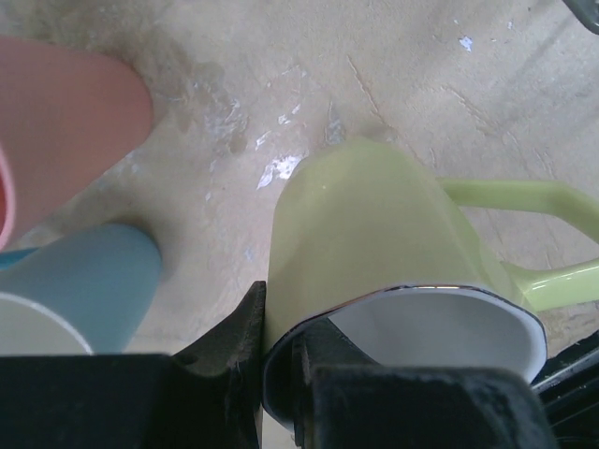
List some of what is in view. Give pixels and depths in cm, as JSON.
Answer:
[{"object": "salmon tumbler", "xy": [65, 123], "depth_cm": 14.3}, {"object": "yellow-green mug", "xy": [374, 235], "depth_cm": 9.9}]

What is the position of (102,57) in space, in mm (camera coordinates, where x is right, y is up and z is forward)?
(-113, 95, 201)

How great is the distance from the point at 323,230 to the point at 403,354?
6.9 centimetres

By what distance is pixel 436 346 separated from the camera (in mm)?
139

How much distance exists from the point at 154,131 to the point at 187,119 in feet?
0.081

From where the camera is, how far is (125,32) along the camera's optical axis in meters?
0.212

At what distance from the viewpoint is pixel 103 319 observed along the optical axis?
196 mm

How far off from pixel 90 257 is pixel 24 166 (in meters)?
0.108

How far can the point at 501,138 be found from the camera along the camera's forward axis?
8.64 inches

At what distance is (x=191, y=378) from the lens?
4.1cm

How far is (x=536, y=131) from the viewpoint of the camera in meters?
0.216

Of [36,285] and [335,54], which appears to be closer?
[36,285]

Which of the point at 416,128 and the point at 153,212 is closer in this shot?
the point at 416,128

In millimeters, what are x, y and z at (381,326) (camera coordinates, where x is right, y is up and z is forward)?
(32, -41, 150)

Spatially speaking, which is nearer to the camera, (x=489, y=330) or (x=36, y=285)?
(x=489, y=330)

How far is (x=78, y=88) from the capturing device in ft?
0.518

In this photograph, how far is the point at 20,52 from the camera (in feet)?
0.454

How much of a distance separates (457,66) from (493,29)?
2.5 centimetres
